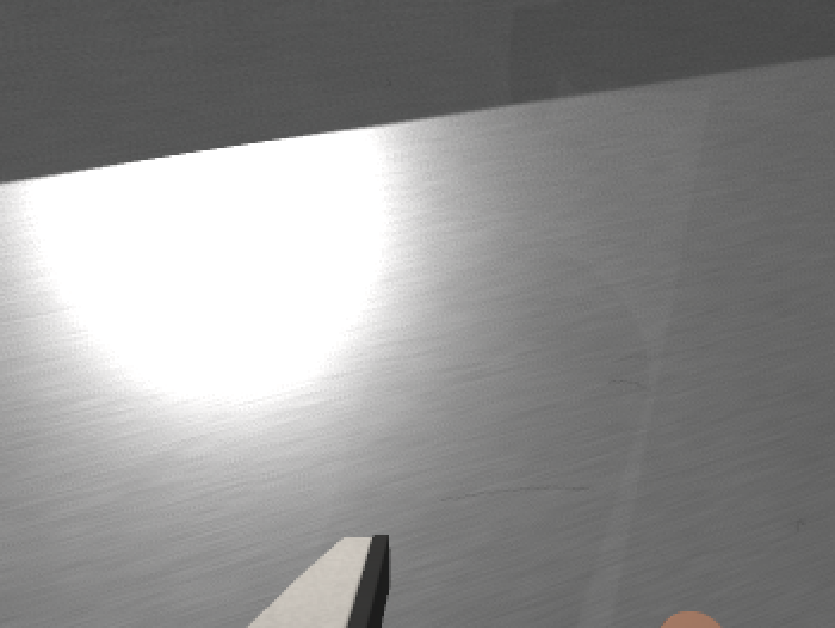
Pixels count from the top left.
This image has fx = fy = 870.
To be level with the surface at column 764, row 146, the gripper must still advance 20.9 cm.
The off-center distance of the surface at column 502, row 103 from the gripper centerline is 2.0 cm to the left.
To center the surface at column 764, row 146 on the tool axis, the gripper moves 7.3 cm to the right and 5.2 cm up.
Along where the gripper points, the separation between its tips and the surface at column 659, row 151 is 19.9 cm.
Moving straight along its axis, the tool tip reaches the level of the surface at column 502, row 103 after 20.3 cm.
